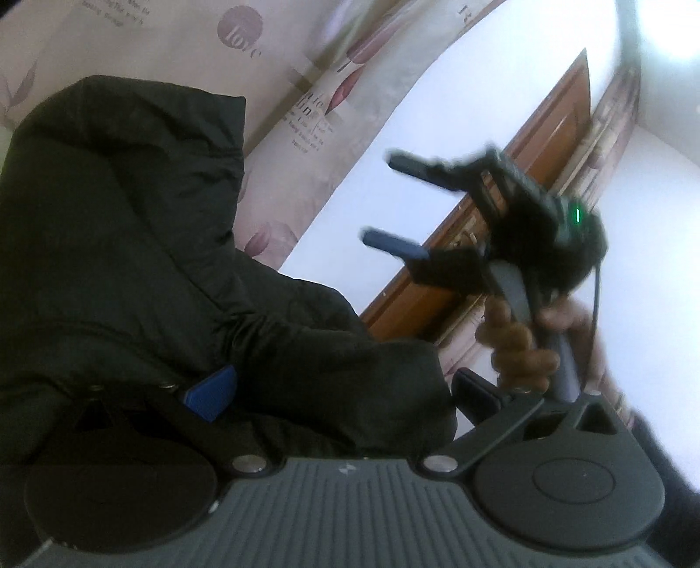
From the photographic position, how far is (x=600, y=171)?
122.9cm

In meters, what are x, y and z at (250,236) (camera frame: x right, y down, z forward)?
(-0.198, -0.112, 0.629)

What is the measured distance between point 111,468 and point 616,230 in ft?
6.442

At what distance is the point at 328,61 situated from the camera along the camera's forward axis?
0.474 meters

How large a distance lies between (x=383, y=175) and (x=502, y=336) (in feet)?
2.046

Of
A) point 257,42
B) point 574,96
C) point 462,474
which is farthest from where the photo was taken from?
point 574,96

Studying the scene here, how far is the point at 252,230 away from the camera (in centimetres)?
61.9

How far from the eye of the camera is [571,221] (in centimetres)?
21.2

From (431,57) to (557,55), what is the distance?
0.794 metres

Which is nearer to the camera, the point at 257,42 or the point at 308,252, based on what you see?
the point at 257,42

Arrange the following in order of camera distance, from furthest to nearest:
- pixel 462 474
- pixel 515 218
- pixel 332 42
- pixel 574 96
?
pixel 574 96 > pixel 332 42 > pixel 515 218 > pixel 462 474

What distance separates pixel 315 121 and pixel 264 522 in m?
0.562

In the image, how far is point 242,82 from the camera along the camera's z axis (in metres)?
0.427

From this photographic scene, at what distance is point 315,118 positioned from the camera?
0.491 meters

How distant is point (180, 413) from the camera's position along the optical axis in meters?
0.074

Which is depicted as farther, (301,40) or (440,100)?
(440,100)

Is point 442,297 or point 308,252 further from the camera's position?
point 442,297

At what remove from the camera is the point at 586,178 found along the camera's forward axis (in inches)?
48.33

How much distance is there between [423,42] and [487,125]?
429mm

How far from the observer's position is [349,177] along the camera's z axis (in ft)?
2.308

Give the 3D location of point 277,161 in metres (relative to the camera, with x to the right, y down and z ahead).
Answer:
(-0.123, -0.229, 0.524)

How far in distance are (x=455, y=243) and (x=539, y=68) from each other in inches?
30.26

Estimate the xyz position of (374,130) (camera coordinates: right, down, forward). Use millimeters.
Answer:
(57, -343, 624)
